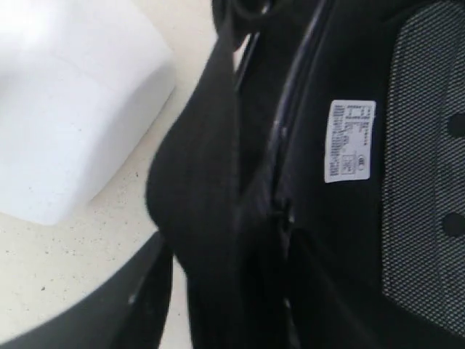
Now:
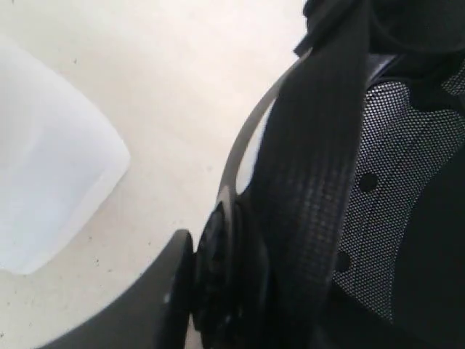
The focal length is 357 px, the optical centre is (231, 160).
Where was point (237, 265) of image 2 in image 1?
moved
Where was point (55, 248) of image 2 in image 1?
[87, 190]
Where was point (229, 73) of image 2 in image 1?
out of view
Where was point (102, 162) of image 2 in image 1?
[135, 71]
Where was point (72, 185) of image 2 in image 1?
[94, 105]
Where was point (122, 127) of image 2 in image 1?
[165, 22]
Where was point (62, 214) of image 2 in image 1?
[87, 147]
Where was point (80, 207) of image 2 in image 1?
[111, 137]
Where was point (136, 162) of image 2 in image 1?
[187, 72]
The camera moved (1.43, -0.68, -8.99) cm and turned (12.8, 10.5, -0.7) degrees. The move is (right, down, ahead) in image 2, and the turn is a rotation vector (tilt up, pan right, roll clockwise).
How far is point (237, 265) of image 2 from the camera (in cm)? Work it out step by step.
Same point in image 1: it moved, so can't triangulate
Estimated depth ≈ 9.1 cm
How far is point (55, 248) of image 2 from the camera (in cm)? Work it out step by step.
Same point in image 1: (87, 190)
Lens distortion: small
Corrected for the turn = (87, 190) rotated by (-12.8, -10.5, 0.7) degrees = (-7, 279)
Disparity in x = -7 − 55 = -62 px
Pixels from centre = -7 − 231 = -238 px
Depth = (focal length × move right − pixels from centre × move ahead) / disparity = (357 × 1.43 − (-238) × (-8.99)) / (-62) = (510.51 − 2139.62) / (-62) = -1629.11 / (-62) = 26.3 cm
